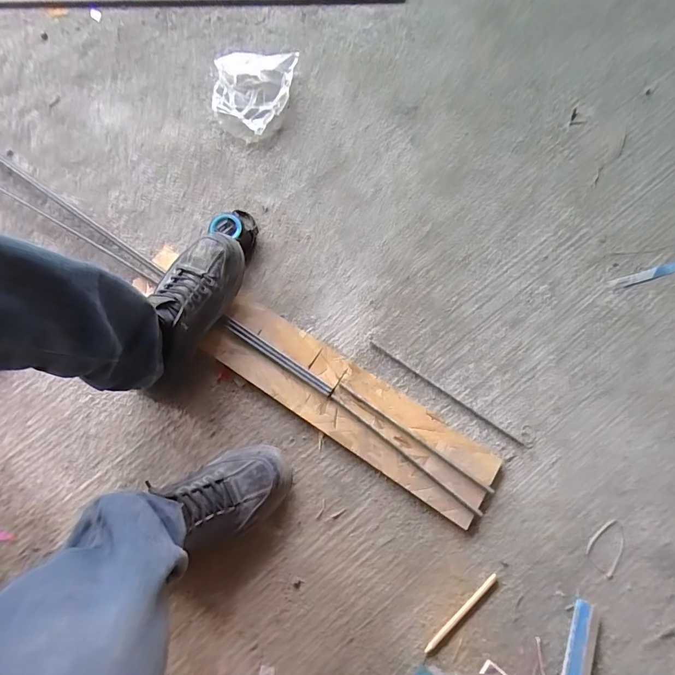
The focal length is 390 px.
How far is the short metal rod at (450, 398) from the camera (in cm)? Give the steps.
Endpoints: (369, 341), (525, 447)
Physical size ≈ 28.2 cm
Size in pixels = √((525 - 369)² + (447 - 341)²) = 189 px
Distance from the camera = focal length × physical size / size in pixels = 390 × 28.2 / 189 = 58.2 cm
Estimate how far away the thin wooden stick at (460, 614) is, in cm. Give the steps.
Endpoints: (496, 574), (425, 654)
Physical size ≈ 14.0 cm
Size in pixels = √((496 - 425)² + (654 - 574)²) = 107 px
Distance from the camera = focal length × physical size / size in pixels = 390 × 14.0 / 107 = 51.0 cm
